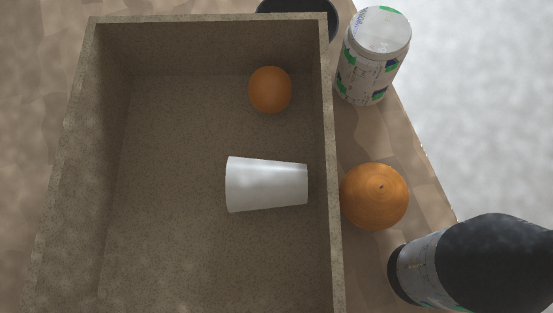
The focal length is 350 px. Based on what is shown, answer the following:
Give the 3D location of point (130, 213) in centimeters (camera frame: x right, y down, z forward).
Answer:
(-19.6, 7.7, 46.8)

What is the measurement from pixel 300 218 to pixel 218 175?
0.422 ft

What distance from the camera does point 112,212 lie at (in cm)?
46.9

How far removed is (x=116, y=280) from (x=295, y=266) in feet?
0.742

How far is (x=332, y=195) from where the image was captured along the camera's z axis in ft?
1.147

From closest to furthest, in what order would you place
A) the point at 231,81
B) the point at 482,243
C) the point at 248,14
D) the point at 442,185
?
the point at 482,243, the point at 248,14, the point at 231,81, the point at 442,185

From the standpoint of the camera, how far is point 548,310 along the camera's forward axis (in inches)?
48.16

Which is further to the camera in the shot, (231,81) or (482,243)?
(231,81)

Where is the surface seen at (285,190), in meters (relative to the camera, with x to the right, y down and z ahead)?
(0.010, 0.040, 0.412)

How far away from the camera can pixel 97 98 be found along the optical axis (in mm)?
437

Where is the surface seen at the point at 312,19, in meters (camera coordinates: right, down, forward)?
(0.045, -0.169, 0.429)

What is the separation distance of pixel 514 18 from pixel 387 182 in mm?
1776

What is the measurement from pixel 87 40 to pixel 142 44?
0.227 feet

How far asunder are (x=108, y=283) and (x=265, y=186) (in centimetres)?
23.5

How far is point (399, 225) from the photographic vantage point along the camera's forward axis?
45.6cm

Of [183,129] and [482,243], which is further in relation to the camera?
[183,129]

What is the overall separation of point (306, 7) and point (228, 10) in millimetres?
133

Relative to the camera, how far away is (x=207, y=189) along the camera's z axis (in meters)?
0.477

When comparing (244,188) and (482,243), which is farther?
(244,188)

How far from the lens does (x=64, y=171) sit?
37.0 cm

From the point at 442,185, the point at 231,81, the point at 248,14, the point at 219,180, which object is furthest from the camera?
the point at 442,185

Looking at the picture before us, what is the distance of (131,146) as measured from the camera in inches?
19.79

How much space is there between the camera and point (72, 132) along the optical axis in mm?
386
